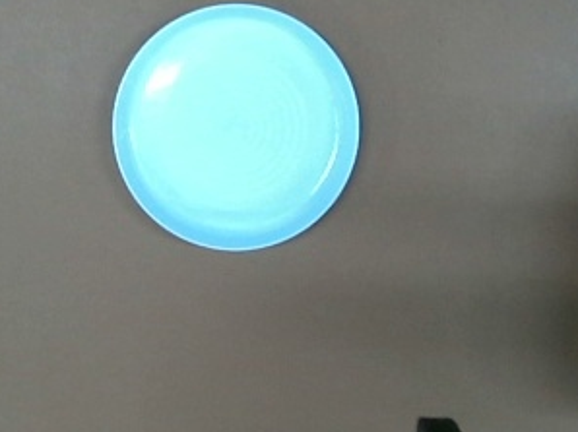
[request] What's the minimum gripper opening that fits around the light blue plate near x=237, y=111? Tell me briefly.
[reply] Just about 7.3in.
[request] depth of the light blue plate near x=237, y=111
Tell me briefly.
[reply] Around 22.8in.
